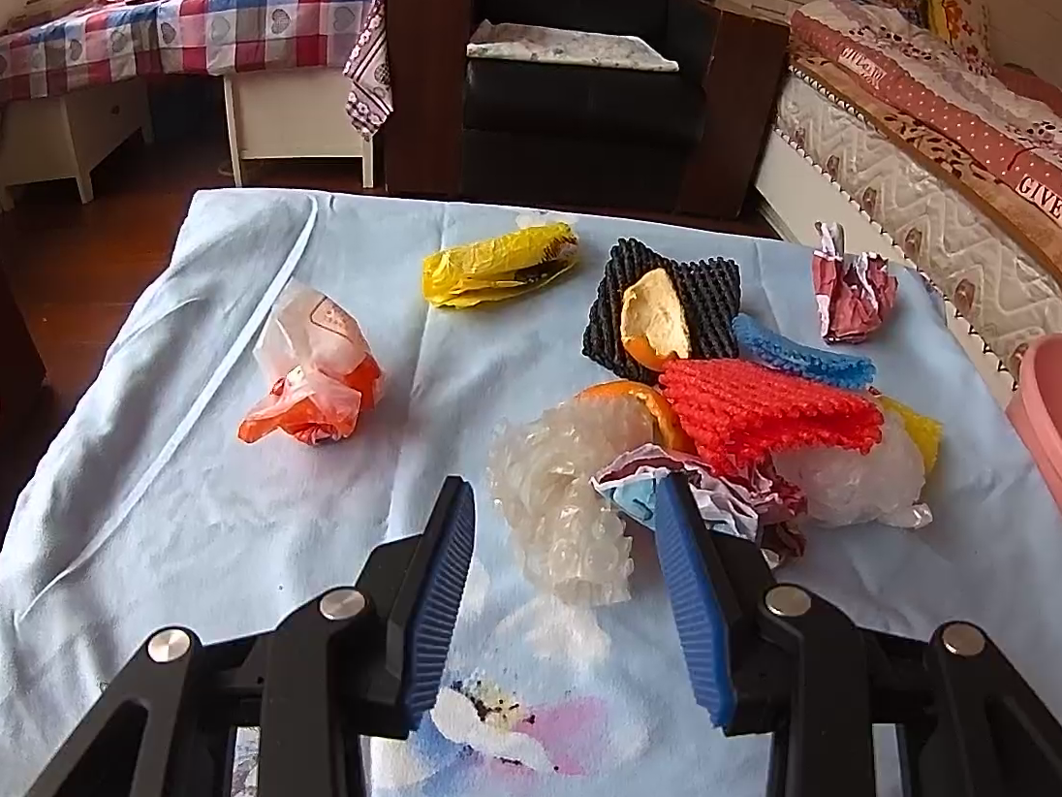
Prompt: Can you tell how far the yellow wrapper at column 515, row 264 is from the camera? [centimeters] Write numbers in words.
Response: Thirty-three centimetres.

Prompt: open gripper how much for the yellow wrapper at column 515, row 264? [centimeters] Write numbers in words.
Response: Three centimetres.

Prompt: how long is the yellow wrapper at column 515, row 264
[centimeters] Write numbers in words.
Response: Nine centimetres.

